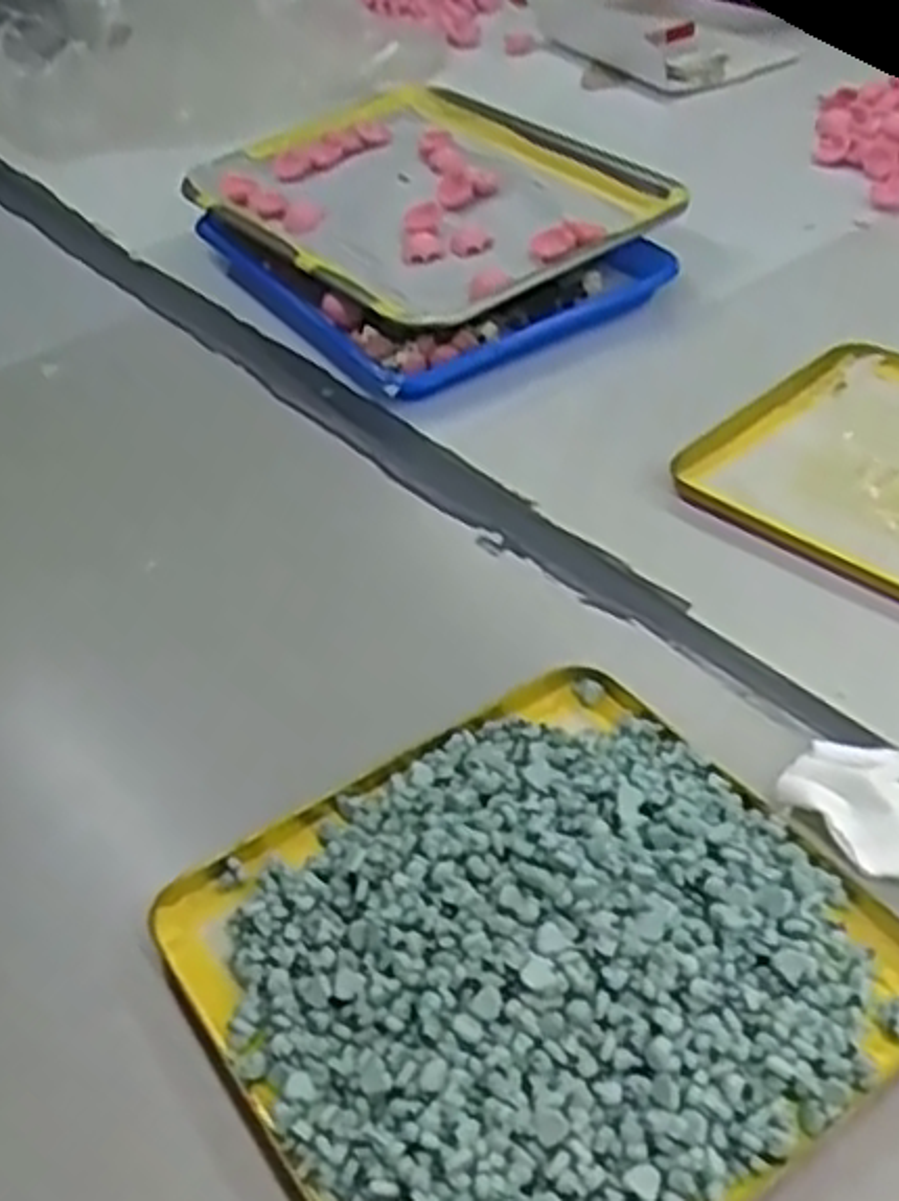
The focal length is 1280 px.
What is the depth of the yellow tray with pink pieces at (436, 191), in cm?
100.6
